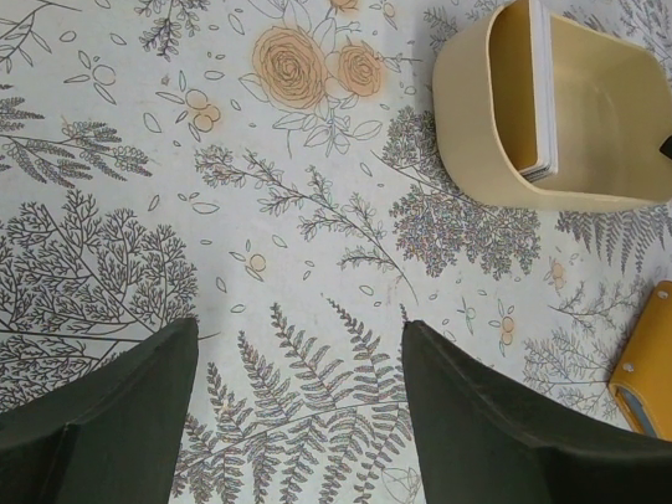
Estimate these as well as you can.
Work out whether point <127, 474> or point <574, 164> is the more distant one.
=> Point <574, 164> is more distant.
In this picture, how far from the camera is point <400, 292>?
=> 26.9 cm.
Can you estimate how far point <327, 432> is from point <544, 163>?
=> approx 16.1 cm
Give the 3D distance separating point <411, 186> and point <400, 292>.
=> Roughly 5.6 cm in a straight line.
